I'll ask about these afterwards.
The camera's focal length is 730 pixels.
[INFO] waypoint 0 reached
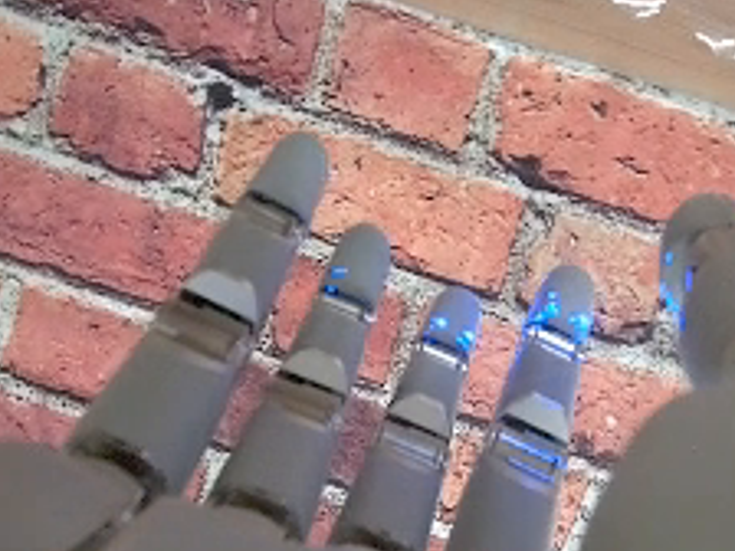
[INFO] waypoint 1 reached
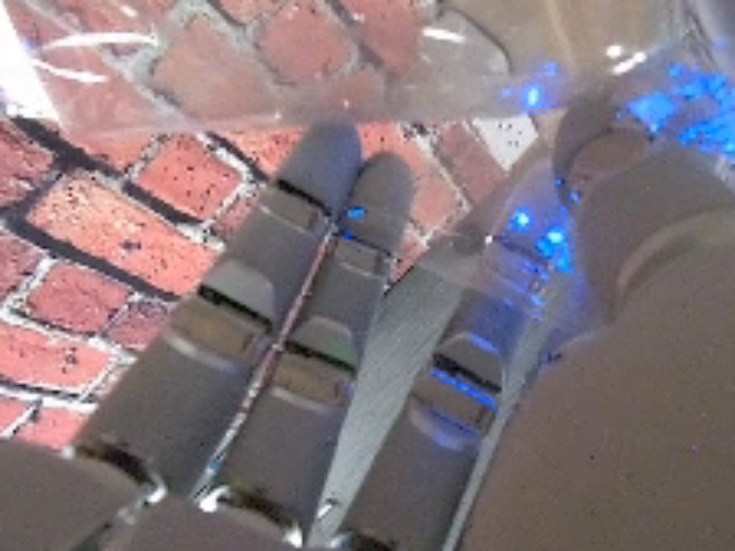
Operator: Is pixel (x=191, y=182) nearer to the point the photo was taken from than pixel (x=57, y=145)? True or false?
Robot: False
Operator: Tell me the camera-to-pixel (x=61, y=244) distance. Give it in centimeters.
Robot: The distance between the lens and pixel (x=61, y=244) is 59.2 centimetres.
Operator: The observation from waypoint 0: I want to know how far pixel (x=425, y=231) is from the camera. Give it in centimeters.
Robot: The camera is separated from pixel (x=425, y=231) by 44.2 centimetres.
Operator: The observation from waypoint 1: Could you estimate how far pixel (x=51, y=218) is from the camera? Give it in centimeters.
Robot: Seen from the camera, pixel (x=51, y=218) lies at a depth of 57.1 centimetres.
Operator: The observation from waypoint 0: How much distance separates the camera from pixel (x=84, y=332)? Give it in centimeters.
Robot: Looking through the camera, pixel (x=84, y=332) is about 47.6 centimetres away.
